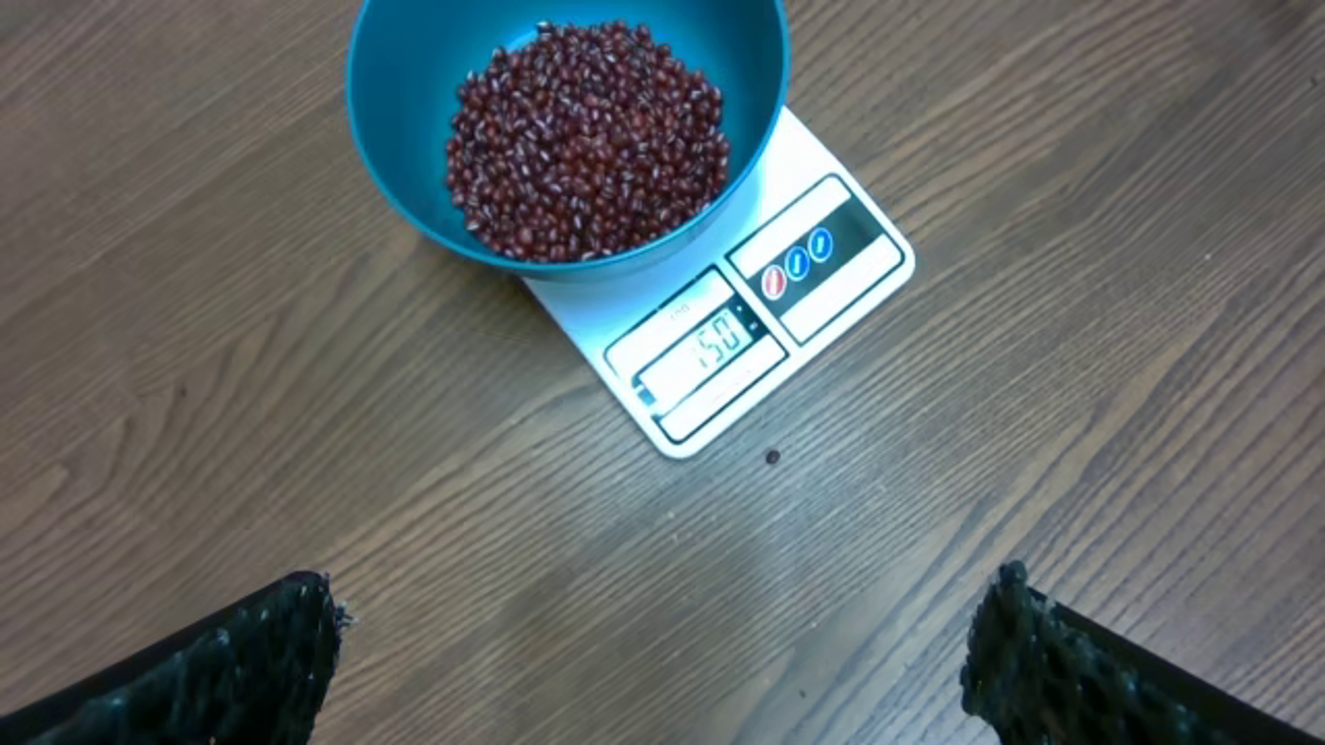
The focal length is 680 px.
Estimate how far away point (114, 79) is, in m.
0.380
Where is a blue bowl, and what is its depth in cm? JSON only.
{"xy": [425, 40], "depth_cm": 28.9}
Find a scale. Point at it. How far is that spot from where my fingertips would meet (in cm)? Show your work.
Where the fingertips would meet: pixel (658, 613), depth ≈ 9.5 cm
Scale: pixel (696, 332), depth ≈ 31.1 cm
Forward = object depth − fingertip depth = 31.1 − 9.5 = 21.6 cm
Right of the fingertips ≈ 1.5 cm
Down from the fingertips ≈ -5.4 cm
Straight-line distance = √(forward² + right² + down²) = √(21.6² + 1.5² + (-5.4)²) = 22.3 cm
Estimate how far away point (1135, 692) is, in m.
0.065
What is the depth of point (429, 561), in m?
0.313
